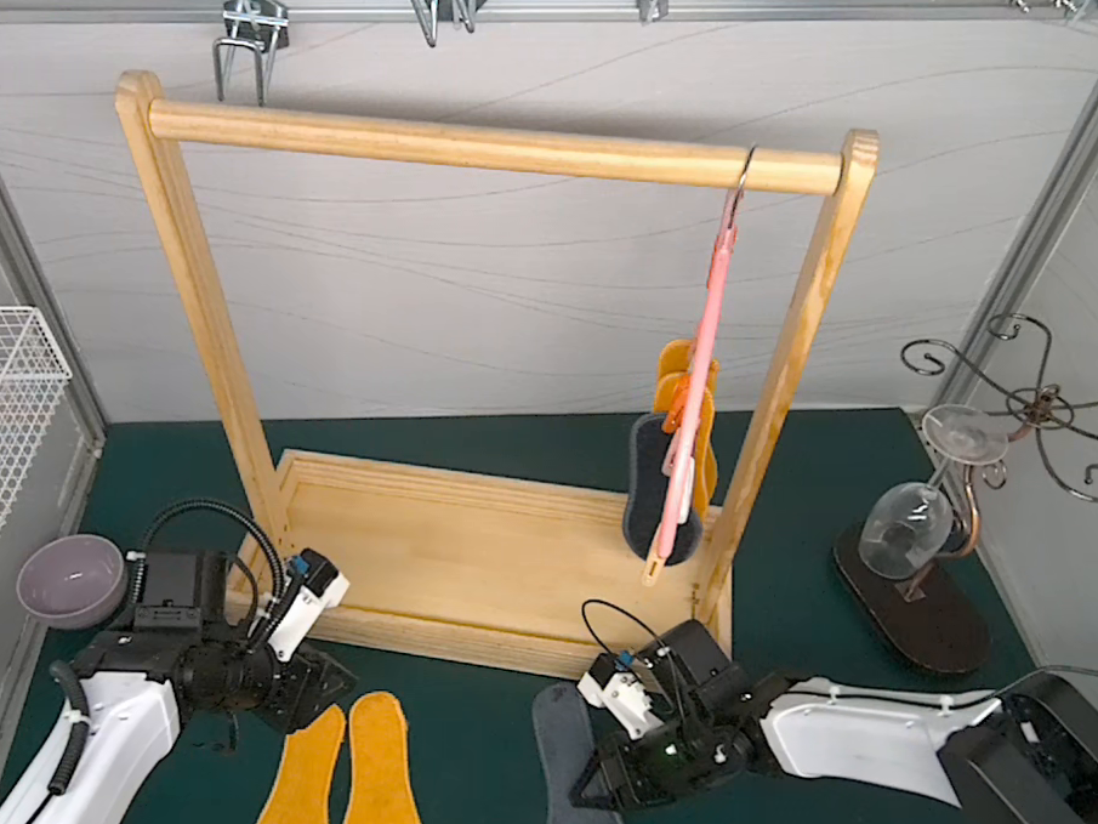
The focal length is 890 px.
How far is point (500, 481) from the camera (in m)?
1.129
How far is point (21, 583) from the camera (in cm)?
99.2
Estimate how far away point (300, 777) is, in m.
0.907
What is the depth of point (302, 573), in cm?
75.6
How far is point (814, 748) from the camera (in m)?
0.640
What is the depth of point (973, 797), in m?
0.491
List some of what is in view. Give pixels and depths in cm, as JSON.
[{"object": "purple bowl", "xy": [68, 583], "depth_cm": 102.5}, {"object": "metal glass holder stand", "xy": [937, 618], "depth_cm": 102.6}, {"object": "wine glass", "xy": [905, 533], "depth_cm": 87.0}]
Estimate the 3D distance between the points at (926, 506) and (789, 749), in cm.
30.0
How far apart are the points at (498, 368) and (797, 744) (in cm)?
70.1
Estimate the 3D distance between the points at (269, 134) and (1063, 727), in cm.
64.5
